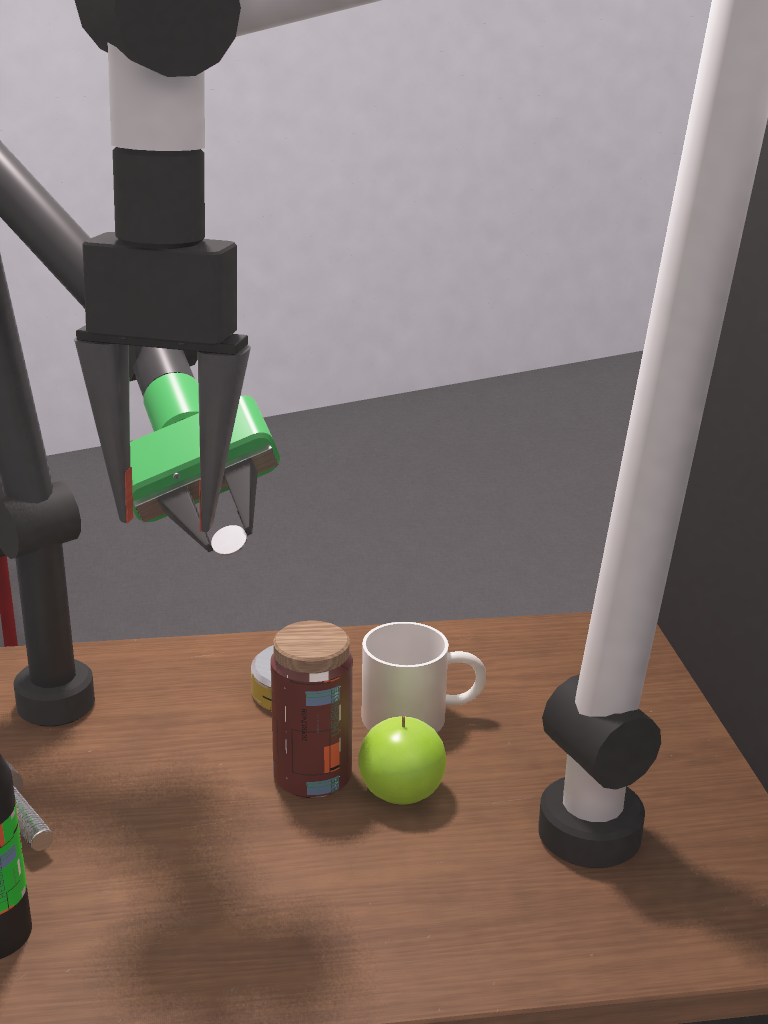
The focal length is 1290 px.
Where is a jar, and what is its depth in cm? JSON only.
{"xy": [312, 708], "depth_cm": 105.4}
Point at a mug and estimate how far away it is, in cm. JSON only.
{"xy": [411, 681], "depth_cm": 114.8}
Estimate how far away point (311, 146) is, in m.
3.722
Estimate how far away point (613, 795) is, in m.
1.017
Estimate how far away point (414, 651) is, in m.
1.220
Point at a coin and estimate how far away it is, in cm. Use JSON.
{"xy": [229, 540], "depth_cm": 87.8}
